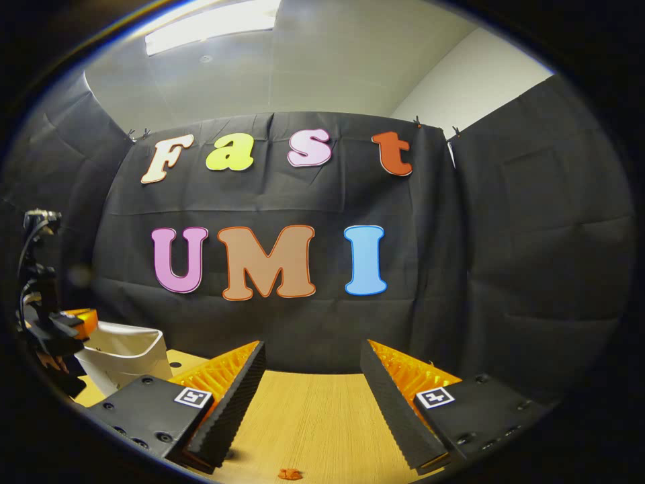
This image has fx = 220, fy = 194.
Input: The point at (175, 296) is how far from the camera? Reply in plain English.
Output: The estimated depth of the point at (175, 296) from the camera is 71.9 centimetres.
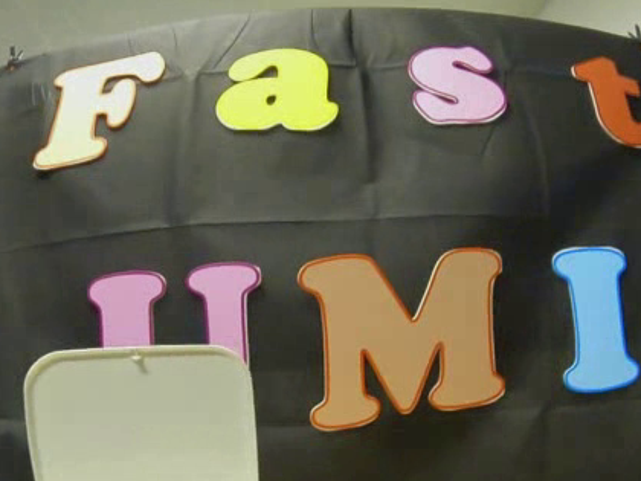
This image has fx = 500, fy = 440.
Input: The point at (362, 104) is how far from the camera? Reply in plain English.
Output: The estimated depth of the point at (362, 104) from the camera is 87.2 centimetres.
